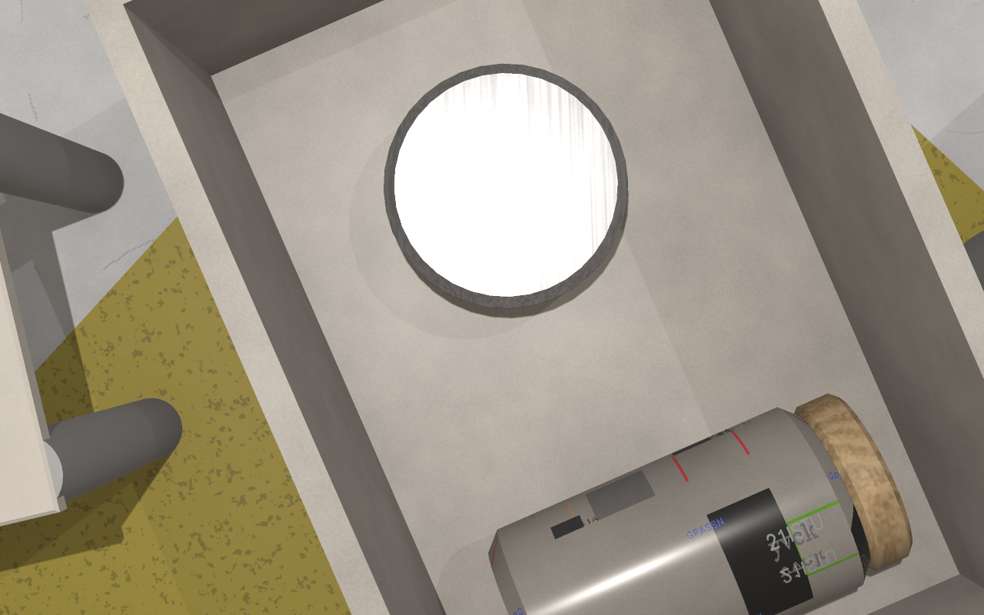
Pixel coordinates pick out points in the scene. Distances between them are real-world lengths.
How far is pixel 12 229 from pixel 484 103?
18.6 cm

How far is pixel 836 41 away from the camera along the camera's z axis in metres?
0.374

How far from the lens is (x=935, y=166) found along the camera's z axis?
1.621ft

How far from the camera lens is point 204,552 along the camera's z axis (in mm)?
494

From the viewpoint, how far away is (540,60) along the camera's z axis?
0.491 m

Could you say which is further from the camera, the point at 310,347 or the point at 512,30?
the point at 512,30

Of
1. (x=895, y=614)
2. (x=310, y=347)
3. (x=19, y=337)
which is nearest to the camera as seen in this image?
(x=19, y=337)

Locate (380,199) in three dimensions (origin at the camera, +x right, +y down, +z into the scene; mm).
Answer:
(-41, -40, 491)

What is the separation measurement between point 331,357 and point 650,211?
12.9cm

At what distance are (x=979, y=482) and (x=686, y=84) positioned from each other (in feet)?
0.578

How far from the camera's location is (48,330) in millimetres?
496

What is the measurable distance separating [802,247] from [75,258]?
271 mm

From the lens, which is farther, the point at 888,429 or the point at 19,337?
the point at 888,429

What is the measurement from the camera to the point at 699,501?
16.98 inches

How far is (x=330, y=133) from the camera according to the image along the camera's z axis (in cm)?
49.1

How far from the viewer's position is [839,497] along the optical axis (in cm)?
42.6

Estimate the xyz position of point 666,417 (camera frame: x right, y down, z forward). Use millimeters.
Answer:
(65, 41, 491)
